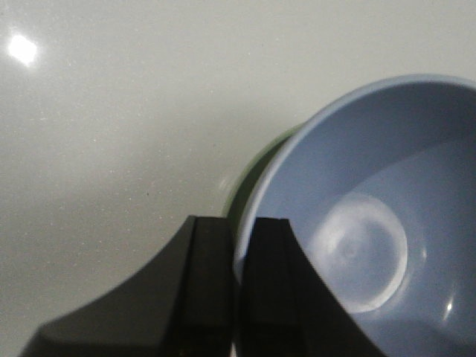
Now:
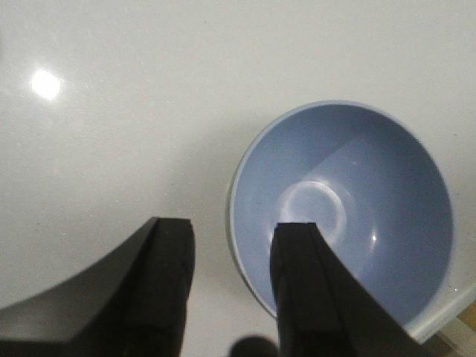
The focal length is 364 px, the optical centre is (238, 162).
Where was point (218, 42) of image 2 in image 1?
[210, 15]
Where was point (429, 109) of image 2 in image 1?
hidden
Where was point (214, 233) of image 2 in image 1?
hidden
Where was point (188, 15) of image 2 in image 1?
out of view
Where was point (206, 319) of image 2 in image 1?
out of view
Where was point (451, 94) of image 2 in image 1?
out of view
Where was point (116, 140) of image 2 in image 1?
[75, 137]
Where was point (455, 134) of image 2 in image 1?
out of view
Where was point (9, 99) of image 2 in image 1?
out of view
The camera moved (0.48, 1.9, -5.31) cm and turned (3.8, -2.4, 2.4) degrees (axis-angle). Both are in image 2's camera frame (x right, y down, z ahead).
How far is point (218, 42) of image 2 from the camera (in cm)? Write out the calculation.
Same point in image 1: (210, 15)
Lens distortion: small
With the camera's turn undone = (210, 15) rotated by (-3.8, 2.4, -2.4) degrees = (220, 44)
Disparity in x = 220 - 218 = 2 px, too small to triangulate
Depth ≈ 28.4 cm
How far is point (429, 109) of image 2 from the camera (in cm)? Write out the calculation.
Same point in image 1: hidden, so can't triangulate
Depth ≈ 29.2 cm
